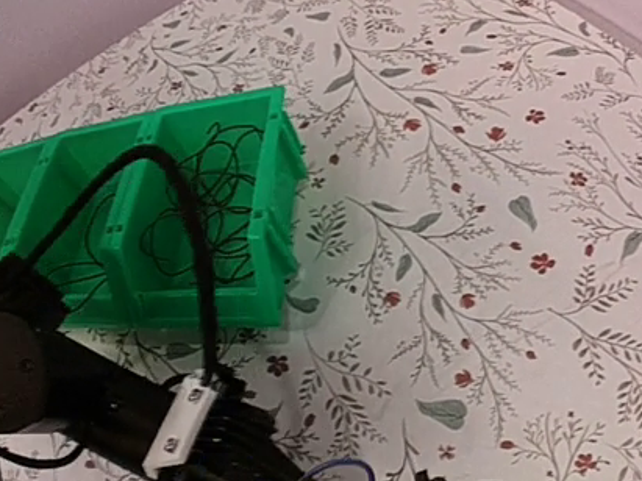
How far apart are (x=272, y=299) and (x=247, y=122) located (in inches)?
6.20

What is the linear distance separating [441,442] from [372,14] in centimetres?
45.0

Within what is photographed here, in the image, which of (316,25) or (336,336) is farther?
(316,25)

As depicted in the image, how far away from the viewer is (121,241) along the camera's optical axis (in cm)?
36.7

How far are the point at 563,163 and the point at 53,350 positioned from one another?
1.232ft

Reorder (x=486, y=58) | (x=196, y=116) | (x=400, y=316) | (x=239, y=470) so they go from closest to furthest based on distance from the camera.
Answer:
1. (x=239, y=470)
2. (x=400, y=316)
3. (x=196, y=116)
4. (x=486, y=58)

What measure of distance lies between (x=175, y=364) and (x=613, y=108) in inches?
16.54

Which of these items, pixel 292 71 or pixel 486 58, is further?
pixel 292 71

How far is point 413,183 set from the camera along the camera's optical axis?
0.420m

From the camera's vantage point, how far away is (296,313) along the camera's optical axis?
0.389 meters

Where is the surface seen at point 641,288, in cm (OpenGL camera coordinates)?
(22.0, -3.4, -32.0)

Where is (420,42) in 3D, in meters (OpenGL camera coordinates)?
(0.100, 0.201, -0.509)

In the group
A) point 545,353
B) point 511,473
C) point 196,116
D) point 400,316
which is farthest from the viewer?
point 196,116

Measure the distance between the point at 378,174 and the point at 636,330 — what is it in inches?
9.28

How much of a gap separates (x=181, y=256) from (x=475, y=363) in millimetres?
249

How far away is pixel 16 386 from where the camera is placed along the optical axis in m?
0.206

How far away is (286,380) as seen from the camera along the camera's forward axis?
0.364m

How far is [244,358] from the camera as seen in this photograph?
1.252 feet

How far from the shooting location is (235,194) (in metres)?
0.453

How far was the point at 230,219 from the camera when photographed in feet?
1.469

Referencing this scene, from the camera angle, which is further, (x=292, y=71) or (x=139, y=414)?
(x=292, y=71)

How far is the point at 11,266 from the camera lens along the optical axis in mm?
291

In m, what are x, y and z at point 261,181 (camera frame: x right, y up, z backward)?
(-0.040, 0.040, -0.360)
